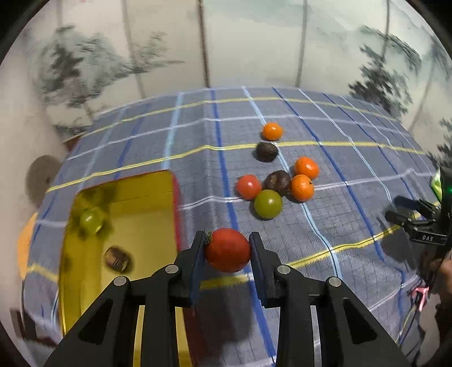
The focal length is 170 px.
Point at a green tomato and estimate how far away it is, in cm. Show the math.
Location: (267, 203)
Endpoints: (258, 216), (278, 193)
Size in the image = √((278 − 258)² + (216 − 193)²) = 30 px
Real size ≈ 3.7 cm
Distance = focal length × real size ÷ size in the image = 170 × 3.7 ÷ 30 = 21.0 cm
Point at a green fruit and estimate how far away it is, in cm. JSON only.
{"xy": [90, 221], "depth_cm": 19.4}
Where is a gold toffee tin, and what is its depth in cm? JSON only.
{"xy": [141, 225], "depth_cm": 22.2}
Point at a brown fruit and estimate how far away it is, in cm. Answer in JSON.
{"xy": [117, 258], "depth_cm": 17.3}
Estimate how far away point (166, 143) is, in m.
0.327
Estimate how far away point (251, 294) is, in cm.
16.5
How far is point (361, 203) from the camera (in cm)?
22.5
